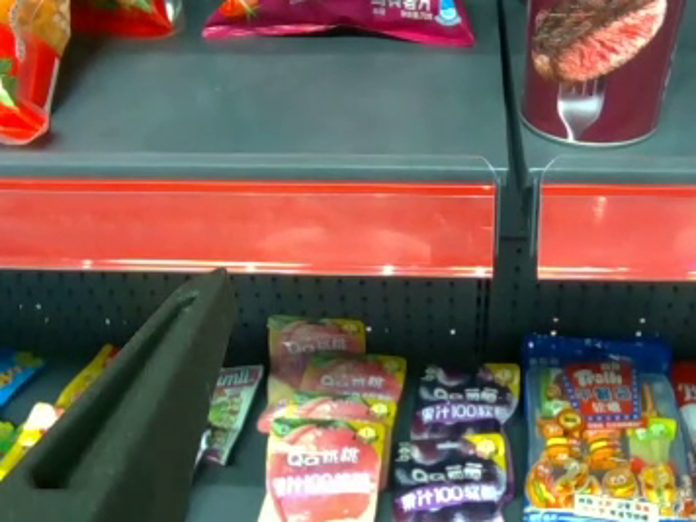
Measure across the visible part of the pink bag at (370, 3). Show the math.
True span ≈ 14.8 cm
Edges: (221, 3), (462, 3)
Span in the image = 462 - 221 = 241 px
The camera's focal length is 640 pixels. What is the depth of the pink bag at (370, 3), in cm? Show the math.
Depth = focal length × true span / span in the image = 640 × 14.8 / 241 = 39.3 cm
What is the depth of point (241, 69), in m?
0.36
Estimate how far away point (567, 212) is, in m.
0.27
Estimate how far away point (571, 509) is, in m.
0.57
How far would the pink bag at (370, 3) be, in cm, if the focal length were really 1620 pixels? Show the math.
Depth = focal length × true span / span in the image = 1620 × 14.8 / 241 = 99.5 cm
